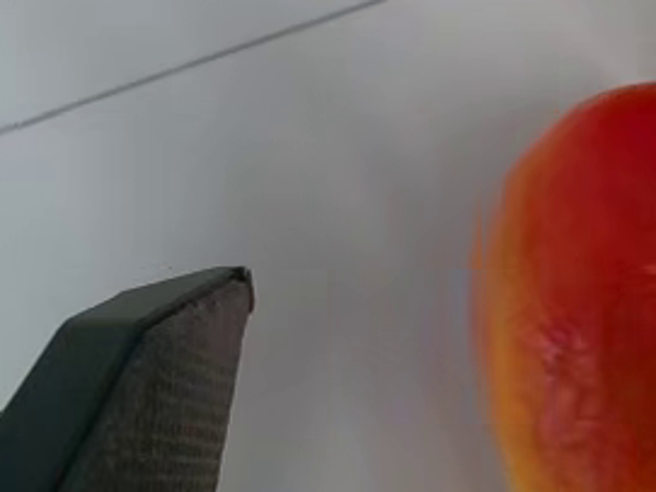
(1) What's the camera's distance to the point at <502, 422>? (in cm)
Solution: approx. 13.2 centimetres
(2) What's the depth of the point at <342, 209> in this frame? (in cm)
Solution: approx. 18.4 centimetres
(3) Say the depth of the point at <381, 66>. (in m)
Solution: approx. 0.203 metres
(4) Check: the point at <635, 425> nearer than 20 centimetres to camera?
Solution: yes
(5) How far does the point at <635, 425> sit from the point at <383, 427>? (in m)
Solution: approx. 0.052 metres
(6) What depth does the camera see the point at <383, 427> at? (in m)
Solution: approx. 0.158 metres
